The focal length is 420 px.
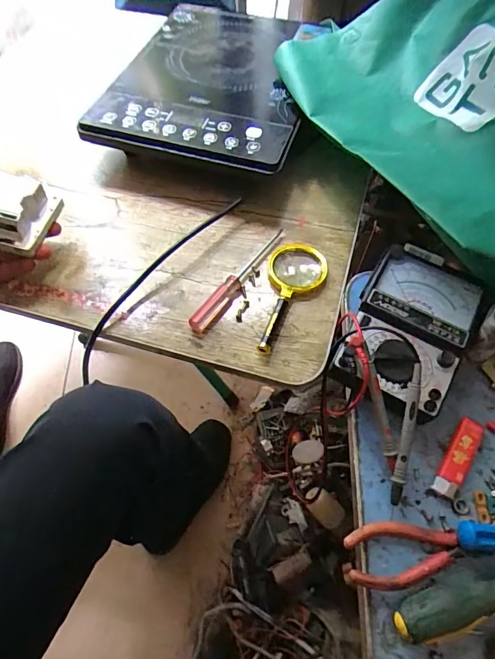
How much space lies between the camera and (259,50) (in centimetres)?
67.7

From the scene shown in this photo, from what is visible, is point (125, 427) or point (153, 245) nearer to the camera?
point (125, 427)

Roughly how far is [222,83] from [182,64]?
7.2cm

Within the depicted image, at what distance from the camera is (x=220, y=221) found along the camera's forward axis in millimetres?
534

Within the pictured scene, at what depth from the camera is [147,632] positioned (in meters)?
0.719

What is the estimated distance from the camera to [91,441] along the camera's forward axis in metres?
0.362

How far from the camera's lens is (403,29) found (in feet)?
1.916

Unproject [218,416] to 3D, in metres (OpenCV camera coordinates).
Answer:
(-0.061, 0.188, 0.901)

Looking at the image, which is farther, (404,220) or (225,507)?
(225,507)

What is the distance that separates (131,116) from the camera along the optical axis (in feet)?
1.792

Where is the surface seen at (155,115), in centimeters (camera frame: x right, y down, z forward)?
(-12.0, -27.8, 54.5)

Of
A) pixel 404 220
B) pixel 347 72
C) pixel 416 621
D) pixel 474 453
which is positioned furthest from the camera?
pixel 404 220

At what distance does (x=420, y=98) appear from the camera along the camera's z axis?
565 mm

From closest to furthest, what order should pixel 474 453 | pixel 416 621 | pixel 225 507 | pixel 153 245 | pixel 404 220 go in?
pixel 416 621
pixel 474 453
pixel 153 245
pixel 404 220
pixel 225 507

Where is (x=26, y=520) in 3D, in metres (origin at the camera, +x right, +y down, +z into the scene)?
(-0.194, 0.168, 0.367)

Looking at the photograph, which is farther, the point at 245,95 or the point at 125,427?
the point at 245,95

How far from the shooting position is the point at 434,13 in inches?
22.45

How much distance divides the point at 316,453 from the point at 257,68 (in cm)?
58.0

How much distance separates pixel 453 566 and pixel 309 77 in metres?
0.620

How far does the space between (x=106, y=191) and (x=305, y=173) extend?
0.909 ft

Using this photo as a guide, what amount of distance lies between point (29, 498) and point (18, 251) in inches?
10.11

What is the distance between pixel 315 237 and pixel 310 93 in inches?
9.06

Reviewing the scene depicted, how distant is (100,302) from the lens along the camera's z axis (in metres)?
0.483
